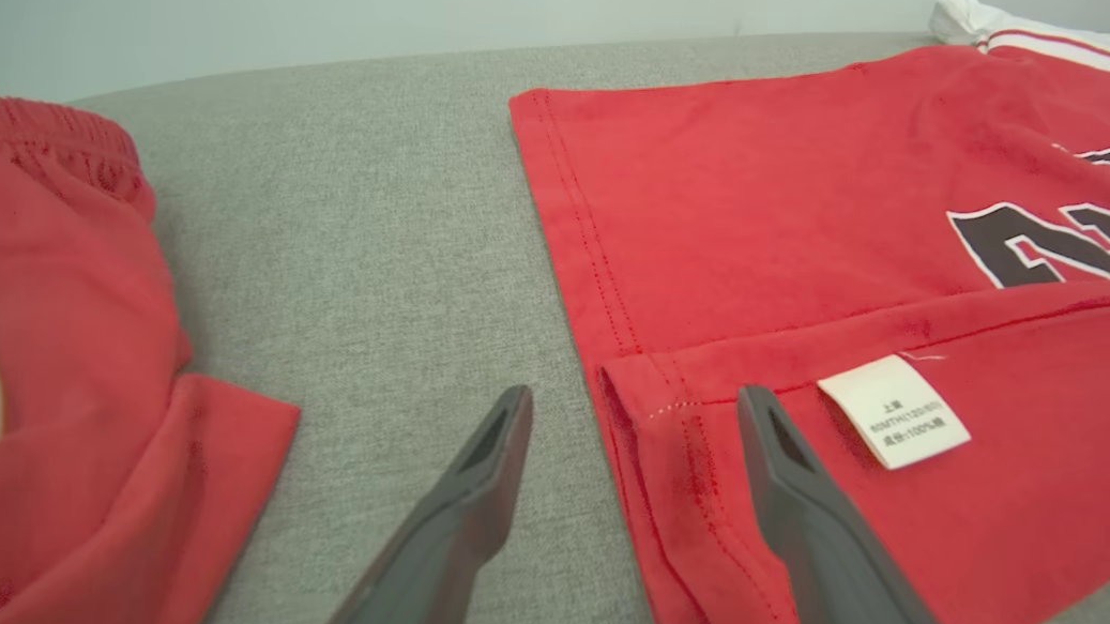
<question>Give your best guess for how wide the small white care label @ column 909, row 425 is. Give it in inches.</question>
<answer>1.1 in</answer>
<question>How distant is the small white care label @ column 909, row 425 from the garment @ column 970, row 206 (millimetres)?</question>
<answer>108 mm</answer>
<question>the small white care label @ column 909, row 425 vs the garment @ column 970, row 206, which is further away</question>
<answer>The garment</answer>
